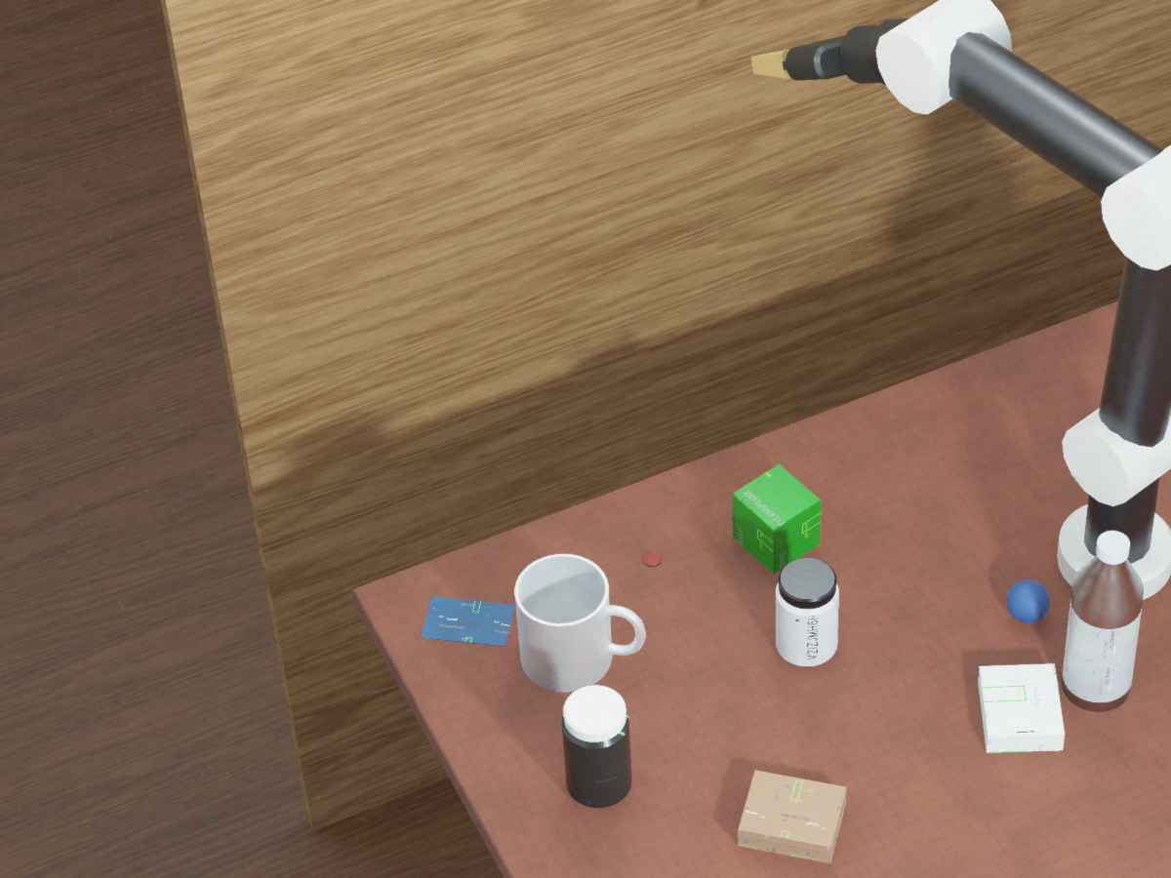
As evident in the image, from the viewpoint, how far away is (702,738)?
10.125 feet

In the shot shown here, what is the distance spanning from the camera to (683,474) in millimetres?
3320

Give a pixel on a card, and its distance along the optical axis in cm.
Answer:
(467,621), 319.6 cm

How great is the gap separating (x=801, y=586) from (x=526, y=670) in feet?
0.945

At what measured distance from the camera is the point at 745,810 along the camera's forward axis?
117.78 inches

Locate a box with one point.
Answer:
(791, 817)

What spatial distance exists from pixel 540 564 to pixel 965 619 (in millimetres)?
430

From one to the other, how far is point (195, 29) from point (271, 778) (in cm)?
129.8

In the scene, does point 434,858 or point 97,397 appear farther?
point 97,397

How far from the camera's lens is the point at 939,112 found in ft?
11.834

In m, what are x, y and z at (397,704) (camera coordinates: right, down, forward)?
(-0.230, 0.326, 3.907)

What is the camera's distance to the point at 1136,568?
316.3cm

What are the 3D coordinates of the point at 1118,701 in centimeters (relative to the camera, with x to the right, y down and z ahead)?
(51.5, 25.4, 308.4)

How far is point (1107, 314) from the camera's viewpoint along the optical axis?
345.2 cm

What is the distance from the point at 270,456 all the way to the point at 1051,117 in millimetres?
1031

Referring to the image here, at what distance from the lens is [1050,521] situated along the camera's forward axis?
10.679 ft

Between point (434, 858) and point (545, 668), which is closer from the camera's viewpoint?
point (545, 668)

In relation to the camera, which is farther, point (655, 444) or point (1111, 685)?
point (655, 444)

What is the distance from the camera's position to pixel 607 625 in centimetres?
310.5
